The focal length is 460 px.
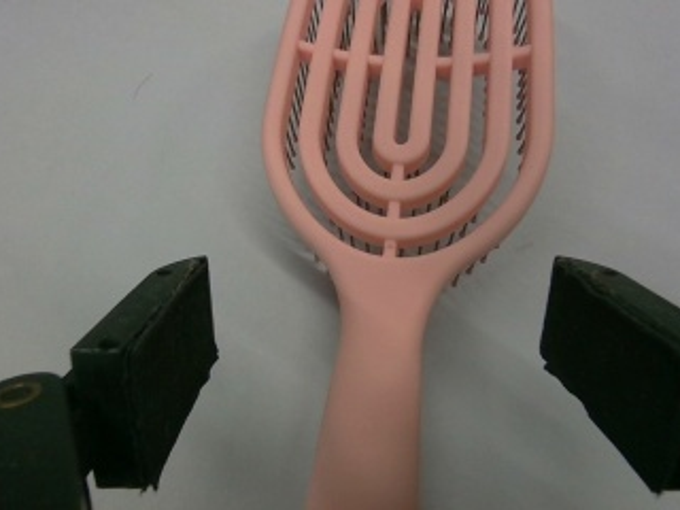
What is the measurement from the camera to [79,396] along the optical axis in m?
0.06

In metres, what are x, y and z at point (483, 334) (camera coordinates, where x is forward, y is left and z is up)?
(0.133, -0.041, -0.023)

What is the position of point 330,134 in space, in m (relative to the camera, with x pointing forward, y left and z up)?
(0.128, 0.003, 0.033)

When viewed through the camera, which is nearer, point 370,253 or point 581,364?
point 581,364

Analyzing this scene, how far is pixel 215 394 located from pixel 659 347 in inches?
4.04

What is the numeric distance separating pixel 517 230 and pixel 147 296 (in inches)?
4.38

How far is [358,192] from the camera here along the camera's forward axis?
12.0 cm

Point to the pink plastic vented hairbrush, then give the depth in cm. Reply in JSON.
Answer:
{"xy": [402, 202], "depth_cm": 11.7}

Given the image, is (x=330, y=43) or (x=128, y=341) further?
(x=330, y=43)

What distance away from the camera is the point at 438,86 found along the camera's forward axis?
0.13 metres

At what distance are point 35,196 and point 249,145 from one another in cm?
7.0

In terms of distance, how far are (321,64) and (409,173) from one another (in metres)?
0.04

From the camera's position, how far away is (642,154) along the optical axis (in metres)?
0.15

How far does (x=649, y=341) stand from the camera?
0.07 m

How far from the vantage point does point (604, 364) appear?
0.08m

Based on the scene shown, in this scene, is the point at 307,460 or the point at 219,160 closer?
the point at 307,460

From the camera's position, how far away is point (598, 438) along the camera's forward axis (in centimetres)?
12.3

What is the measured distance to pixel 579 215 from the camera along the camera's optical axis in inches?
5.76
